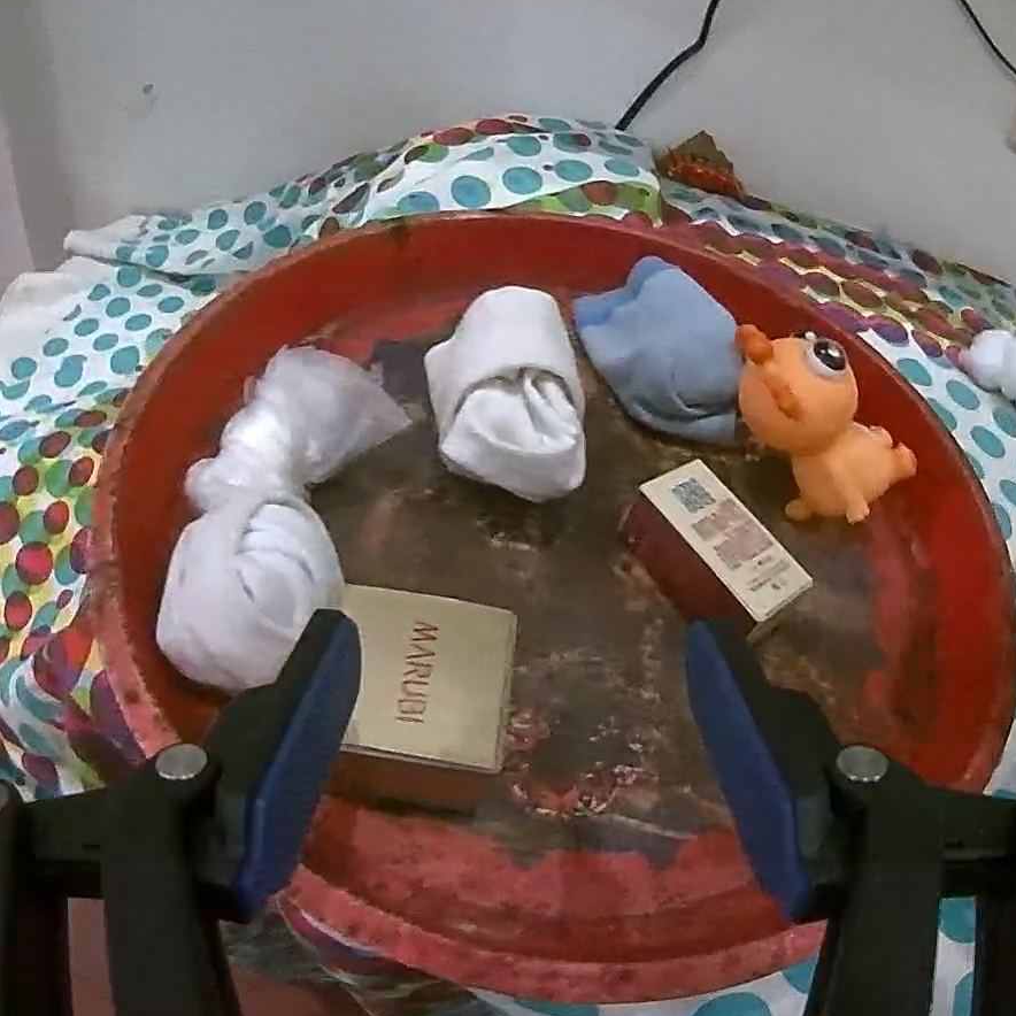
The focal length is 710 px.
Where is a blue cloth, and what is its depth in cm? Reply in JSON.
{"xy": [656, 338], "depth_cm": 28.9}
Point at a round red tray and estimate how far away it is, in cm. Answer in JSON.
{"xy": [599, 877], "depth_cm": 16.4}
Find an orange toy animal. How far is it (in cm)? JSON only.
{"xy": [797, 390], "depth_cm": 23.2}
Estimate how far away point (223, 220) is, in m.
0.576
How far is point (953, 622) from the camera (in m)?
0.228
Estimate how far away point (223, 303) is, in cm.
25.6
